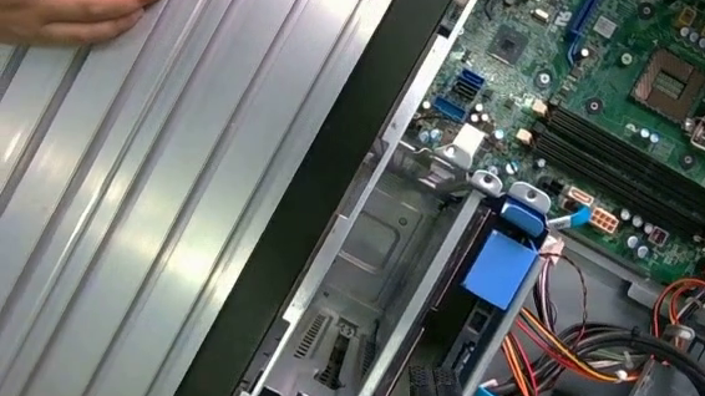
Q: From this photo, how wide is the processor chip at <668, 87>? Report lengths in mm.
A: 41 millimetres
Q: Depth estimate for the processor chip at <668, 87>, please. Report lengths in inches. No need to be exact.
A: 13 inches
